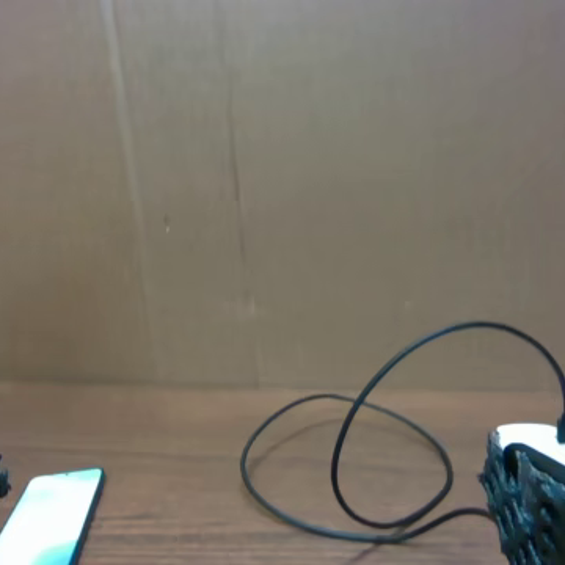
In tool terms, how much left/right and up/down until the tool tip points at the phone, in cm? Round it. Format: JSON Positive means right and up.
Answer: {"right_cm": -17, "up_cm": -30}
Can you tell how far the phone is from the camera, in cm? Round it. Format: JSON
Answer: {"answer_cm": 42}
